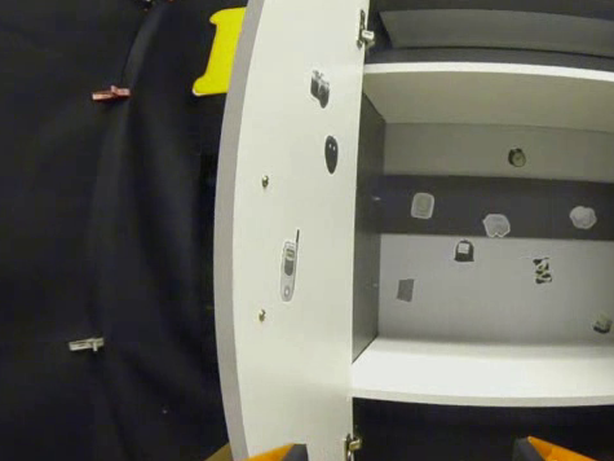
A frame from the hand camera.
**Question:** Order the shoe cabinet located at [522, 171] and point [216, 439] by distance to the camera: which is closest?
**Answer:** The shoe cabinet located at [522, 171]

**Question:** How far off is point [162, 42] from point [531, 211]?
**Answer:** 1033 mm

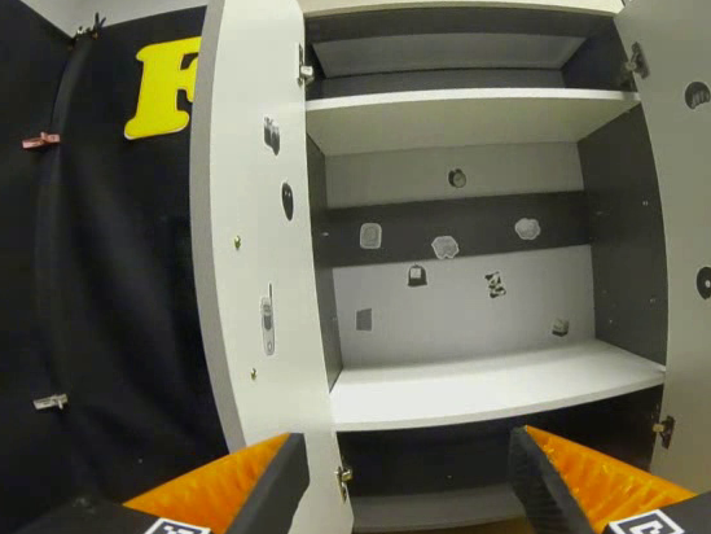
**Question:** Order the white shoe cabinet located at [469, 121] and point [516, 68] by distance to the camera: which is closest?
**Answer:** The white shoe cabinet located at [469, 121]

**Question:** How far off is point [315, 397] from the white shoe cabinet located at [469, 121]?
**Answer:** 458 mm

